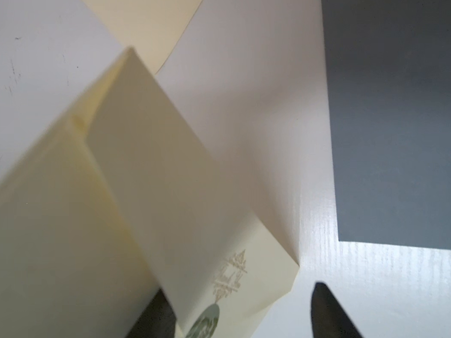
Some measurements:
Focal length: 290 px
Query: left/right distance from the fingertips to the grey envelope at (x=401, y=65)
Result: 4.0 inches to the right.
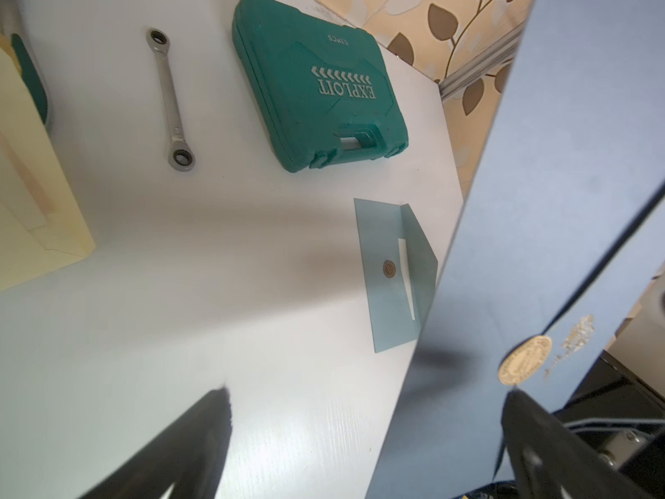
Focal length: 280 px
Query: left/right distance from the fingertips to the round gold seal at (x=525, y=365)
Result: 2.6 inches to the right.
